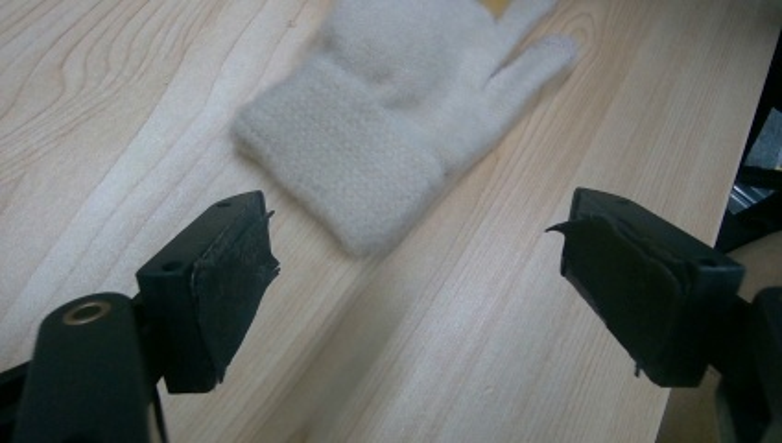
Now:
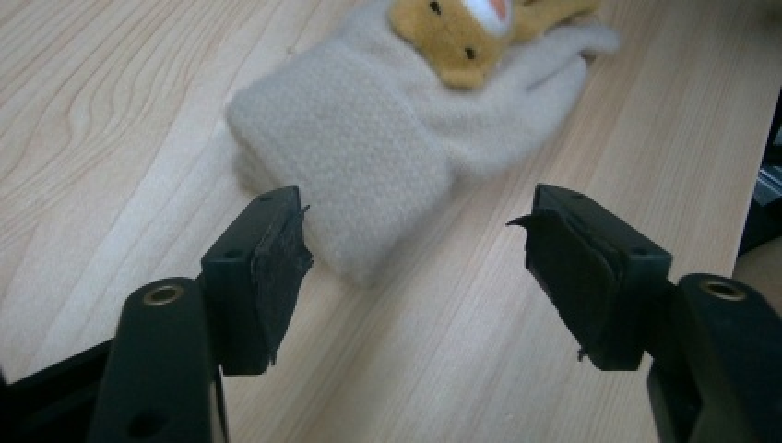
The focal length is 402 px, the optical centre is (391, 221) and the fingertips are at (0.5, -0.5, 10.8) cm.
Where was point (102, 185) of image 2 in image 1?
[93, 139]
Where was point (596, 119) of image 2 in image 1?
[585, 112]
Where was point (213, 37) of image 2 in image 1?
[214, 5]
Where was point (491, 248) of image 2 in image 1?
[479, 227]
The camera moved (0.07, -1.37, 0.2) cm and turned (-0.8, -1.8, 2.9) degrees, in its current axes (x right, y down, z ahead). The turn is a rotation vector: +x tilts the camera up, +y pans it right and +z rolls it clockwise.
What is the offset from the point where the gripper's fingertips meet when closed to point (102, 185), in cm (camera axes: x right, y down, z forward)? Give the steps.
In image 1: (93, 139)
Lens distortion: small
Without the rotation = (93, 139) rotated by (0.8, 1.8, -2.9) degrees = (108, 150)
Disparity in y = 150 - 185 = -35 px
Pixels from centre = 150 - 221 = -71 px
Depth = (focal length * move down - pixels from centre * move ahead) / disparity = (402 * (-1.37) - (-71) * 0.2) / (-35) = (-550.74 - (-14.2)) / (-35) = -536.54 / (-35) = 15.3 cm
Right of the camera = (x - centre x) * depth / focal length = (102 - 391) * 15.3 / 402 = -11.0 cm
Down from the camera = (y - centre y) * depth / focal length = (185 - 221) * 15.3 / 402 = -1.4 cm
Offset = (right, down, depth) - fingertips = (-11.0, -1.4, 15.3) - (0.5, -0.5, 10.8) = (-11.5, -0.9, 4.5) cm
Between the fingers? no
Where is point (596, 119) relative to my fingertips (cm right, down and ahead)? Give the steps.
In image 1: (585, 112)
Lens distortion: small
Without the rotation = (585, 112) rotated by (0.8, 1.8, -2.9) degrees = (596, 94)
Disparity in y = 94 - 119 = -25 px
Pixels from centre = 94 - 221 = -127 px
Depth = (focal length * move down - pixels from centre * move ahead) / disparity = (402 * (-1.37) - (-127) * 0.2) / (-25) = (-550.74 - (-25.4)) / (-25) = -525.34 / (-25) = 21.0 cm
Right of the camera = (x - centre x) * depth / focal length = (596 - 391) * 21.0 / 402 = 10.7 cm
Down from the camera = (y - centre y) * depth / focal length = (119 - 221) * 21.0 / 402 = -5.3 cm
Offset = (right, down, depth) - fingertips = (10.7, -5.3, 21.0) - (0.5, -0.5, 10.8) = (10.2, -4.8, 10.2) cm
Between the fingers? no
